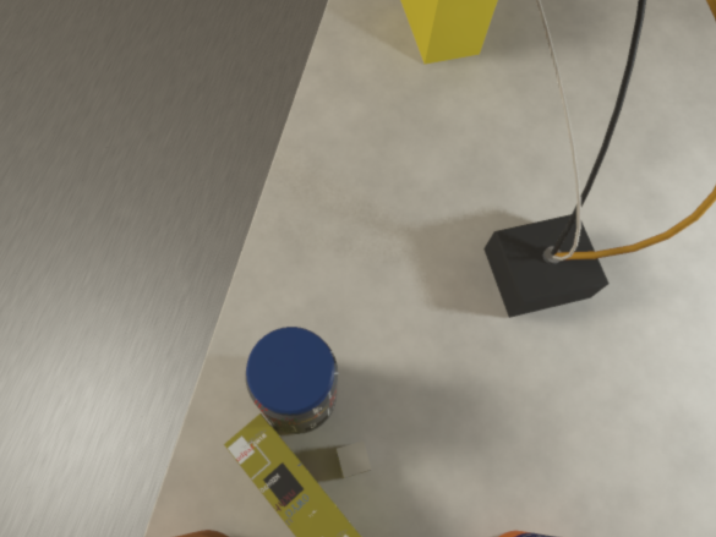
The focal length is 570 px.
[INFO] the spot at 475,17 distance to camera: 27.6 inches
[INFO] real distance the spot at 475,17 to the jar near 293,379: 19.6 inches
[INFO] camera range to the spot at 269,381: 18.2 inches
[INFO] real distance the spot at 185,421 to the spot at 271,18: 68.3 inches
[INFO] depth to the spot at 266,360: 18.5 inches
